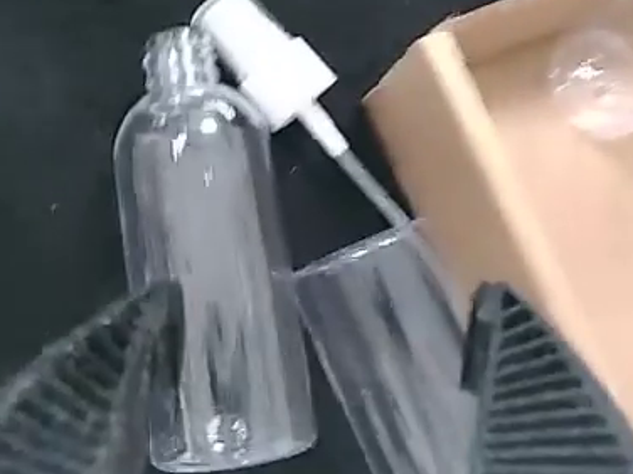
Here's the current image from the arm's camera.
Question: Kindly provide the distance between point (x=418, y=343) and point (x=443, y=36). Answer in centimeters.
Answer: About 8.5 centimeters.

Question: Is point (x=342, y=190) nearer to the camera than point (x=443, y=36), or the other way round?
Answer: Point (x=443, y=36).

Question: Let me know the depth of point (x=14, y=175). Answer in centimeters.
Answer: About 21.1 centimeters.

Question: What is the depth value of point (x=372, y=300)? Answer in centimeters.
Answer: About 22.1 centimeters.

